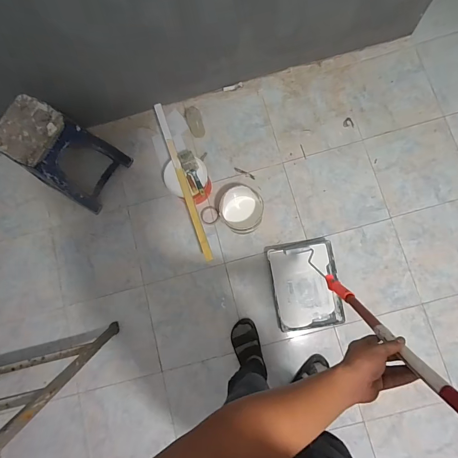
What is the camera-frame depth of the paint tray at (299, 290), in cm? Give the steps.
Edge pixels: (296, 241), (313, 329)
Physical size parallel to the image plane ≈ 39.1 cm
Apparent size = √((313 - 296)² + (329 - 241)²) = 90 px
Focal length ≈ 320 px
Distance = focal length × physical size / apparent size = 320 × 39.1 / 90 = 139.0 cm
